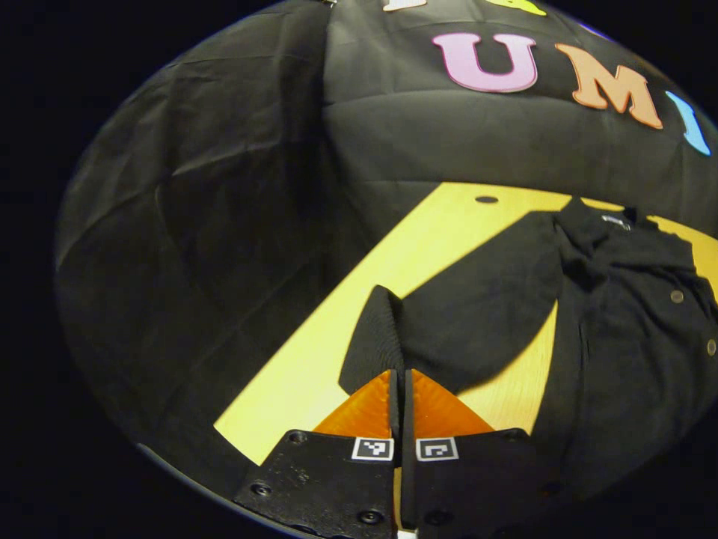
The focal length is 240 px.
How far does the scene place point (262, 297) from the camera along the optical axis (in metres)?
0.504

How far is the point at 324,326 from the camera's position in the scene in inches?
9.26

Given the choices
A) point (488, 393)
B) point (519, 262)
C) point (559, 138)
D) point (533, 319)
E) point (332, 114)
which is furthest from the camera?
point (332, 114)

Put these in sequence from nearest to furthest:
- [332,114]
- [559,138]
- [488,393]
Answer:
[488,393]
[559,138]
[332,114]

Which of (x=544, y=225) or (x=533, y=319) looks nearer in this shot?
(x=533, y=319)

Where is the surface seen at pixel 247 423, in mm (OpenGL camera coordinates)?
(-110, -151, -151)

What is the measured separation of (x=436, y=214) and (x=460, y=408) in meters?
0.378

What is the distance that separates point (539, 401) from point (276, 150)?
0.666 metres

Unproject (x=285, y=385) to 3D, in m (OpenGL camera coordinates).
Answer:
(-0.071, -0.116, -0.182)

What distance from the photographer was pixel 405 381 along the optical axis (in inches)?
4.46

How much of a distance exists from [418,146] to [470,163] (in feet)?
0.517

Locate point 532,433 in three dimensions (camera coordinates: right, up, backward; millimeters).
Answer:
(107, -128, -88)

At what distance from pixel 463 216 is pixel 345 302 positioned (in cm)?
26.5

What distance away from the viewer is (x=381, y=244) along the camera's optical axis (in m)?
0.349

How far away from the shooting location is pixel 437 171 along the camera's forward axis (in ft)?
1.947

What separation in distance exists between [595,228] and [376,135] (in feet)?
2.101

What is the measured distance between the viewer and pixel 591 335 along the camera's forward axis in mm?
121

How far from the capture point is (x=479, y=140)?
0.478 metres

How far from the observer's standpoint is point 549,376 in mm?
118

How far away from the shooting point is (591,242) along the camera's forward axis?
0.184m

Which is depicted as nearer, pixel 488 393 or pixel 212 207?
pixel 488 393

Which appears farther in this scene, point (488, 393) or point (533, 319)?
point (533, 319)

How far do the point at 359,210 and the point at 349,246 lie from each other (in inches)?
5.85
